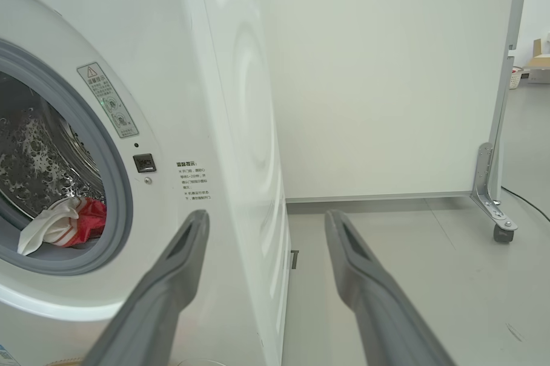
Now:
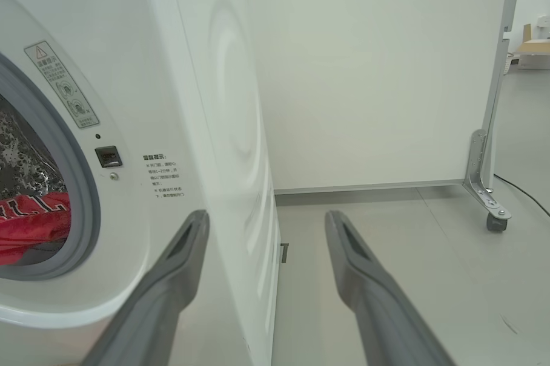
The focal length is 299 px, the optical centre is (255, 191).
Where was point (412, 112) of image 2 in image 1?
[420, 126]
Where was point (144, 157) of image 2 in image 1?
[177, 164]
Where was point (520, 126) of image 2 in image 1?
[528, 139]
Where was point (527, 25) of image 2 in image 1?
[537, 40]
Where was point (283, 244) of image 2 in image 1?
[293, 251]
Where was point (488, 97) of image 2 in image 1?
[494, 111]
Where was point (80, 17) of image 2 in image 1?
[130, 44]
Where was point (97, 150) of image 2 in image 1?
[134, 157]
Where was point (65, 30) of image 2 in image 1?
[116, 55]
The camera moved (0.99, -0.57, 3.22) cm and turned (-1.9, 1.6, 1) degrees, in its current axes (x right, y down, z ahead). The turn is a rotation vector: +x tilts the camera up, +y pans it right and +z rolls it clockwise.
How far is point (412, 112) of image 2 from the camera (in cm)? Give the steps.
Match in image 1: (420, 126)
Lens distortion: small
Without the rotation = (420, 126) rotated by (1.9, -1.6, -1) degrees = (409, 114)
Disparity in x = 409 - 412 = -3 px, too small to triangulate
Estimated depth: about 73.8 cm
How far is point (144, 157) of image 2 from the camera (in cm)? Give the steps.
Match in image 1: (177, 164)
Lens distortion: small
Without the rotation = (177, 164) rotated by (1.9, -1.6, -1) degrees = (167, 155)
Disparity in x = 167 - 144 = 23 px
Pixels from centre = 167 - 255 = -88 px
Depth = (focal length * move right - pixels from centre * move ahead) / disparity = (299 * 0.99 - (-88) * 3.22) / 23 = (296.01 - (-283.36)) / 23 = 579.37 / 23 = 25.2 cm
